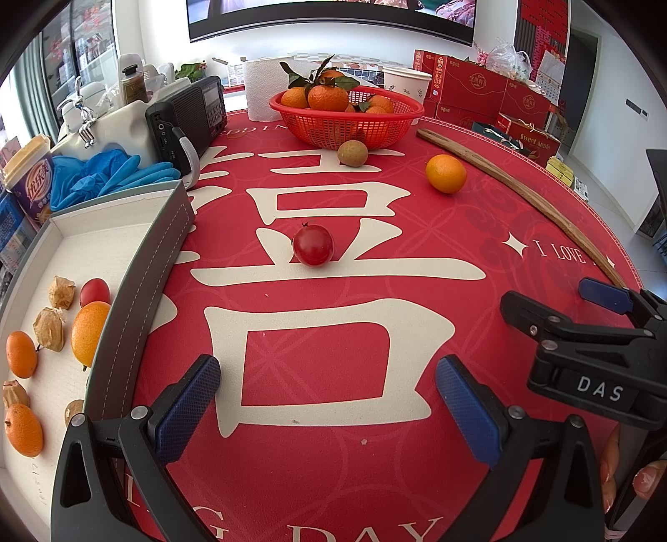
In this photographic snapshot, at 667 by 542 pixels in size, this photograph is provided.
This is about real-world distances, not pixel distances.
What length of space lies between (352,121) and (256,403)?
0.222 m

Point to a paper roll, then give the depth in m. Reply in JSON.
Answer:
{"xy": [267, 89], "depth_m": 0.269}

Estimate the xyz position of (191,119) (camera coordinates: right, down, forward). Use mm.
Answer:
(-142, -175, 201)

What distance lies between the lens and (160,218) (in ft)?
0.411

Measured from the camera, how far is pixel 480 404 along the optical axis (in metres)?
0.068

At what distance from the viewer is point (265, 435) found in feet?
0.312

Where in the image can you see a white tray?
(62, 233)

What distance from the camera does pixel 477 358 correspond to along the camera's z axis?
0.114 meters

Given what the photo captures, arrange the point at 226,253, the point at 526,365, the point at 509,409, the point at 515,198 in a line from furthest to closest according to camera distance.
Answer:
1. the point at 515,198
2. the point at 226,253
3. the point at 526,365
4. the point at 509,409

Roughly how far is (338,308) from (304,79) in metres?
0.256

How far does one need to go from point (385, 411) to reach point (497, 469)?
64mm

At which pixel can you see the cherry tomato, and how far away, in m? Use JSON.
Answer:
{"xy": [313, 244], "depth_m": 0.135}

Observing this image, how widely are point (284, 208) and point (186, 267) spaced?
0.082 meters

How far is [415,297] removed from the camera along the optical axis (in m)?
0.136

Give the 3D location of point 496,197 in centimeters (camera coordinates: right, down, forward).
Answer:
(16.9, -8.7, 20.3)

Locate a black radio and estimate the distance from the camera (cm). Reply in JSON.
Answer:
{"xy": [187, 117], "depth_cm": 19.2}

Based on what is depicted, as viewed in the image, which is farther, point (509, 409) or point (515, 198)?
point (515, 198)

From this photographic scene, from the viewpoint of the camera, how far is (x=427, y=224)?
17.2cm

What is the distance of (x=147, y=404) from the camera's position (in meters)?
0.097

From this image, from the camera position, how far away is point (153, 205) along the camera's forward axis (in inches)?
6.31

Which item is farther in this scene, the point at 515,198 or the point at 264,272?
the point at 515,198
